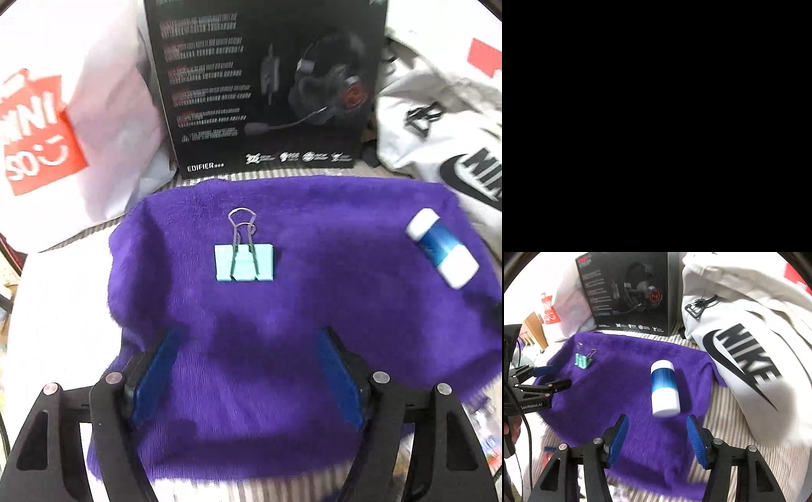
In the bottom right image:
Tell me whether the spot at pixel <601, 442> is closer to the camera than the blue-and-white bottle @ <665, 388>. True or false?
True.
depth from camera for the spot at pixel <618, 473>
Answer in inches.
4.1in.
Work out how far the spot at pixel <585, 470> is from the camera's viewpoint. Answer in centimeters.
4.2cm.
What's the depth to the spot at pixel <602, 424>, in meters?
0.164m.
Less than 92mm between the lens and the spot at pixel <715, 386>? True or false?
False.
